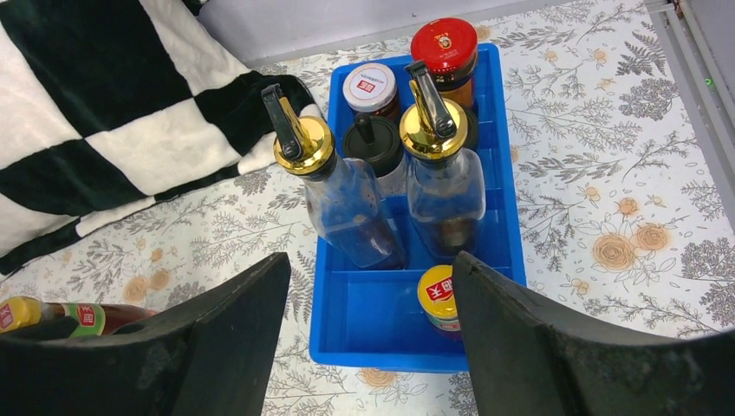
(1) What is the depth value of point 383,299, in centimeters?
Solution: Somewhere near 42.9 centimeters.
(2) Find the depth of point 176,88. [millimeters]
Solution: I'd say 471 millimeters.
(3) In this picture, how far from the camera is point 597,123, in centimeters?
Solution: I'd say 44.8 centimeters.
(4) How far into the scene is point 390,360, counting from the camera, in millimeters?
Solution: Point 390,360 sits about 332 millimeters away.
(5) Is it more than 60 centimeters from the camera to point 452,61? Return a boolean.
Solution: False
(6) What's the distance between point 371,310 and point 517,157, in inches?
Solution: 10.0 inches
